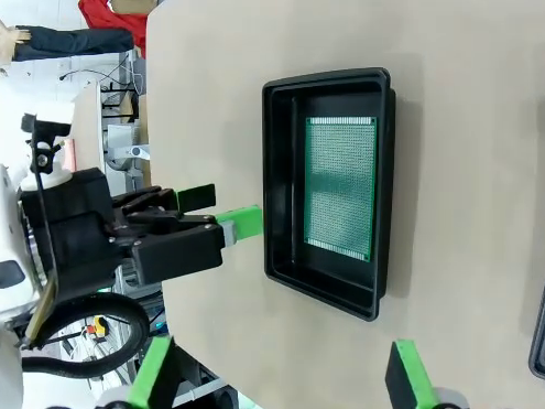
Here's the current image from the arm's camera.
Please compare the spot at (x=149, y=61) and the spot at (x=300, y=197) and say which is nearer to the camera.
The spot at (x=300, y=197) is closer.
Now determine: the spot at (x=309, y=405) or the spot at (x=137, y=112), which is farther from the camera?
The spot at (x=137, y=112), I'd say.
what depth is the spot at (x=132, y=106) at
Roughly 2951 mm.
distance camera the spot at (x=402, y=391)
The camera is 110 mm from the spot at (x=402, y=391).
